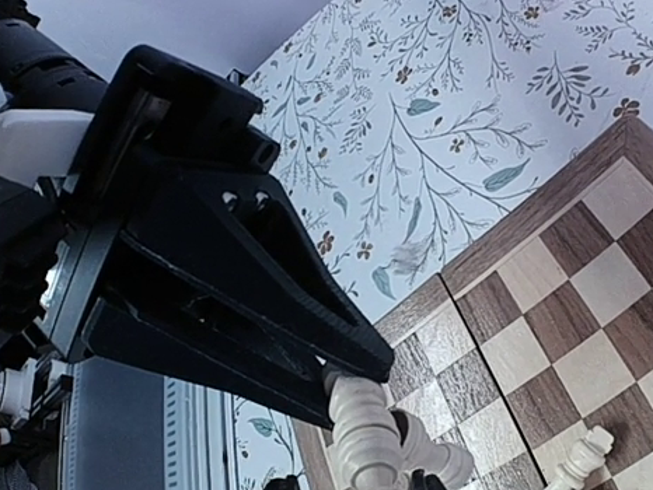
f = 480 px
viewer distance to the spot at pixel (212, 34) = 64.7 cm
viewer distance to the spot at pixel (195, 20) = 62.3 cm
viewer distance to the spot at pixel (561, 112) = 27.2 cm
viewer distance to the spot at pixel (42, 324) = 12.7 cm
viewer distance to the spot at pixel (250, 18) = 63.2 cm
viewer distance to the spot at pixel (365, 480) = 9.5 cm
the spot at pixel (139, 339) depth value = 12.1 cm
